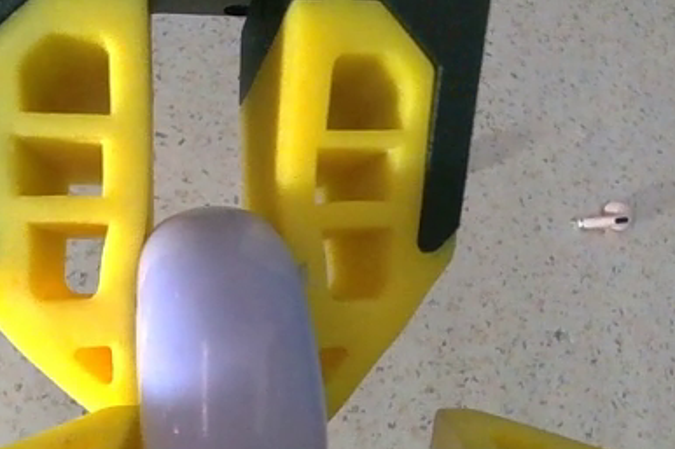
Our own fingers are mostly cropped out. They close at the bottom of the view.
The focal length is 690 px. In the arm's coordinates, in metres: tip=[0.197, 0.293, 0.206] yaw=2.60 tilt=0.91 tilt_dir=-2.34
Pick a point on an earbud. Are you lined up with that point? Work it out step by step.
Earbud: pixel (616, 217)
Where the gripper would land if lowered straight down: (292, 442)
Error right in the picture ≈ 0.232 m
Error up in the picture ≈ 0.126 m
Picture right, in the arm's axes = (cos(yaw), sin(yaw)) = (cos(2.60), sin(2.60)) = (-0.857, 0.516)
Picture up, in the arm's axes = (-sin(yaw), cos(yaw)) = (-0.516, -0.857)
Move = error right × picture right + error up × picture up = 0.232 × (-0.857, 0.516) + 0.126 × (-0.516, -0.857) = (-0.264, 0.012) m
Goal = tip + move = (0.197, 0.293) + (-0.264, 0.012) = (-0.067, 0.305) m
Length of the move = √((-0.264)² + 0.012²) = 0.264 m
Lined up (within 0.02 m)? 0.264 ≥ 0.02, so no
